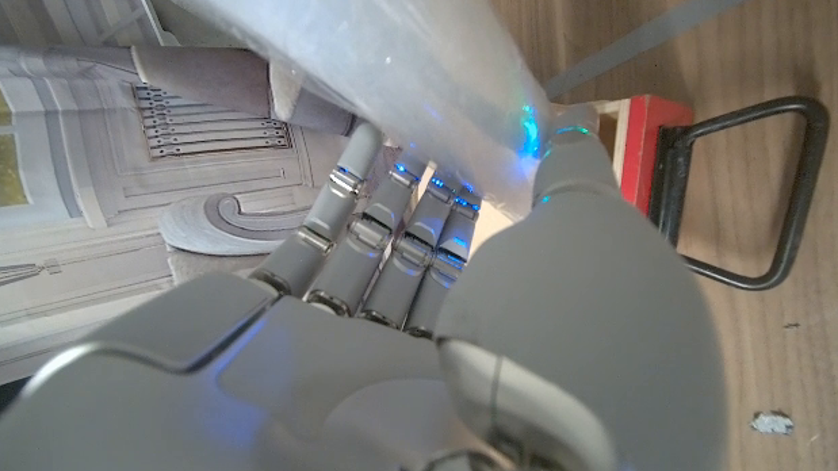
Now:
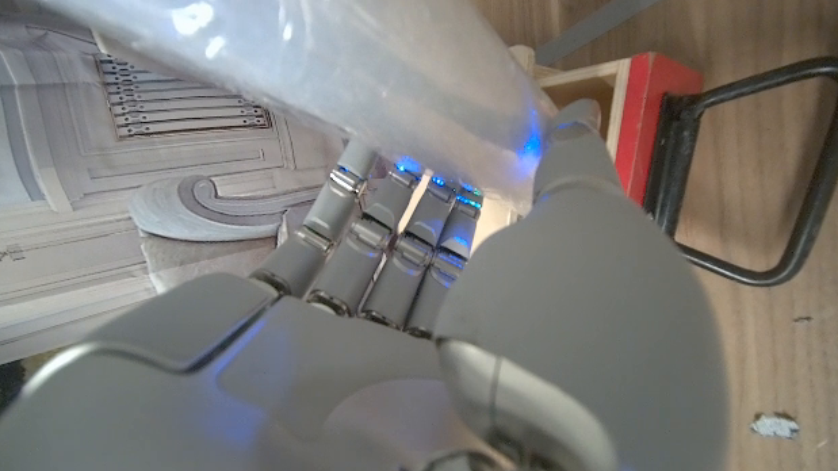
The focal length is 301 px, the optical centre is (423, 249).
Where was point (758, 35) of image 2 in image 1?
[743, 79]
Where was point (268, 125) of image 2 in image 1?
[288, 145]
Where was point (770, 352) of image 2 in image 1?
[765, 355]
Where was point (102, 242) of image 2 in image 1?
[132, 257]
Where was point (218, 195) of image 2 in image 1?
[241, 211]
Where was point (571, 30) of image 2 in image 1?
[577, 66]
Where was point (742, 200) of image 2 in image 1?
[734, 220]
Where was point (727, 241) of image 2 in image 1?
[723, 253]
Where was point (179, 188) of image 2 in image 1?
[205, 205]
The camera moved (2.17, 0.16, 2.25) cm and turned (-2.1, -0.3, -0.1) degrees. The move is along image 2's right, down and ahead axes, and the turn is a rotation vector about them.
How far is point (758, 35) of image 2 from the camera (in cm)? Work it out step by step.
Match in image 1: (743, 79)
Lens distortion: small, but non-square pixels can throw off triangulation
Depth by eye ~ 17.1 cm
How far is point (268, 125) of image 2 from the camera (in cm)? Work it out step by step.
Match in image 1: (288, 145)
Lens distortion: small, but non-square pixels can throw off triangulation
Depth by eye ~ 47.2 cm
